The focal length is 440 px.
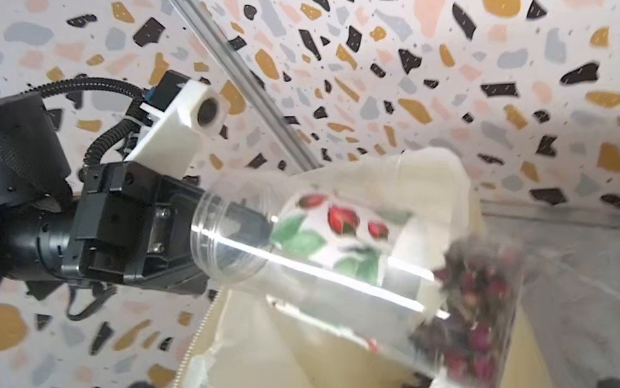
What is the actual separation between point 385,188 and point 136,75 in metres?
0.599

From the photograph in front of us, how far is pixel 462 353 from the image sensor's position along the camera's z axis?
0.174m

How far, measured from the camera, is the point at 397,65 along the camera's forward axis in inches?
25.62

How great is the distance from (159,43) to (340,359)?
63.3cm

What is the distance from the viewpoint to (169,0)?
848mm

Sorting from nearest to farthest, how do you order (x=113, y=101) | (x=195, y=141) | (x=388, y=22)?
(x=195, y=141) < (x=388, y=22) < (x=113, y=101)

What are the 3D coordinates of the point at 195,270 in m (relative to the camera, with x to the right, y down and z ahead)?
(-0.072, 0.045, 0.312)

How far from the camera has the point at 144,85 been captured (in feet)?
2.772

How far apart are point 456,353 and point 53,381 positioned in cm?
81.0

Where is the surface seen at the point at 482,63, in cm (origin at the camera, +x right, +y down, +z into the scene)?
(23.2, -16.3, 55.0)

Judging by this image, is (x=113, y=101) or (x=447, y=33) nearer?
(x=447, y=33)

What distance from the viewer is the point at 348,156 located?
0.926 metres

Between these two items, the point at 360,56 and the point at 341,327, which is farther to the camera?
the point at 360,56

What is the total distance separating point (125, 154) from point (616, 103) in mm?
512

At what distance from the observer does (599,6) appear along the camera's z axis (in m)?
0.406

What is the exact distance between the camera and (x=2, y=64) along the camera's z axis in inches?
29.07

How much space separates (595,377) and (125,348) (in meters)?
0.745

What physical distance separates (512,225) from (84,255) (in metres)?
0.580

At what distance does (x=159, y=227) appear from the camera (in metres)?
0.290

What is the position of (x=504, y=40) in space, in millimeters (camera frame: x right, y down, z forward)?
(243, -178, 506)

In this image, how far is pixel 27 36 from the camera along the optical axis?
0.749 m

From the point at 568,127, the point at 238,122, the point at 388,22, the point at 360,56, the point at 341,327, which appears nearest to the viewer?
the point at 341,327

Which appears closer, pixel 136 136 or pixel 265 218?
pixel 265 218
